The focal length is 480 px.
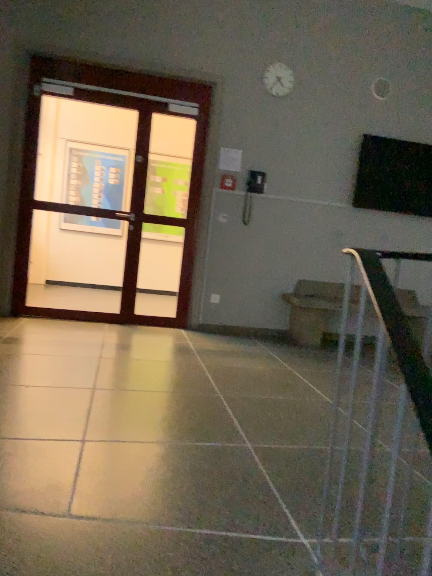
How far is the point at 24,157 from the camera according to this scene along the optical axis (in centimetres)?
438

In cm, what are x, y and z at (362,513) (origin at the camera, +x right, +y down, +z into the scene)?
(45, 71, 147)

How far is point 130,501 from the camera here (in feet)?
5.13

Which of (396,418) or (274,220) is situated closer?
(396,418)

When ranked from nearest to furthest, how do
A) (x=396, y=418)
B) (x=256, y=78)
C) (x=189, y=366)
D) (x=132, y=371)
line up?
(x=396, y=418)
(x=132, y=371)
(x=189, y=366)
(x=256, y=78)

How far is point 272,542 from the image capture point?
143cm

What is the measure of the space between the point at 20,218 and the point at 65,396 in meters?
2.46

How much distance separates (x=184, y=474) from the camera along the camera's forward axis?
179 centimetres

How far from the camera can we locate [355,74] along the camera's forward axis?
15.8ft

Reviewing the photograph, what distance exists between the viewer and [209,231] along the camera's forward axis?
15.5ft

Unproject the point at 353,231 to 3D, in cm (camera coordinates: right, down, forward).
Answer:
(143, -52, 495)

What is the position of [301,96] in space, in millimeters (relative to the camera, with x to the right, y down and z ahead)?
(860, -1843, 4758)

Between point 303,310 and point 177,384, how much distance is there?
6.68 ft

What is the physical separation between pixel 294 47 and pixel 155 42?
53.6 inches

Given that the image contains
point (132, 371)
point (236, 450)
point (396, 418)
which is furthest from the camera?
point (132, 371)

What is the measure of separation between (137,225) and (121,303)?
79 centimetres

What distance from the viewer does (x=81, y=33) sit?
4332 millimetres

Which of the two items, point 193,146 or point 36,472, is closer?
point 36,472

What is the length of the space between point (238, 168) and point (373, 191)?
1.41m

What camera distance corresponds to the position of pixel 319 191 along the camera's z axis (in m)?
4.89

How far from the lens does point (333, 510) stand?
5.36ft

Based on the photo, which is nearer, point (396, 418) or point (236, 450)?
point (396, 418)

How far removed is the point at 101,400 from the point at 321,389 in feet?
4.80
